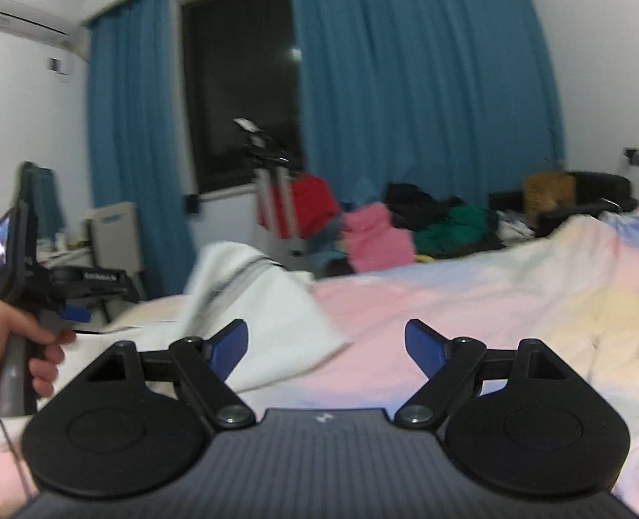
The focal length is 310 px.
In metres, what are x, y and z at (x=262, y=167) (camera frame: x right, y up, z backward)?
(-0.244, 0.391, -1.271)

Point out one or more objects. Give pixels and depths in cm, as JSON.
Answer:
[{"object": "bare sheet", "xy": [468, 300], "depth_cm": 49.0}]

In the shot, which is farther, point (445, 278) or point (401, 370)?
point (445, 278)

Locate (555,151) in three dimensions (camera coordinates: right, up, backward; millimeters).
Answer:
(1383, 630, -1368)

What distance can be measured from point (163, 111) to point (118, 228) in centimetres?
92.9

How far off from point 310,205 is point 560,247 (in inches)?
43.03

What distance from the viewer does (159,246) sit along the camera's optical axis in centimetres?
202.5

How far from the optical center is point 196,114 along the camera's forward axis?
1948 mm

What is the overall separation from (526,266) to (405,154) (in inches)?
48.13

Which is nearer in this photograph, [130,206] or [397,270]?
[397,270]

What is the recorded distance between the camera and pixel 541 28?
1140 mm

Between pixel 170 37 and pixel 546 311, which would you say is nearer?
pixel 546 311

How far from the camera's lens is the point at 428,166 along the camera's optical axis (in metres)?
1.59

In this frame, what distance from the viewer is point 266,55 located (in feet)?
5.74

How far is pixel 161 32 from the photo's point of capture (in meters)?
1.63

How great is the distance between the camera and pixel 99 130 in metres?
1.89

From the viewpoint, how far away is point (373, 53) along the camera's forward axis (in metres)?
1.46

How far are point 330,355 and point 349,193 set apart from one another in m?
1.40
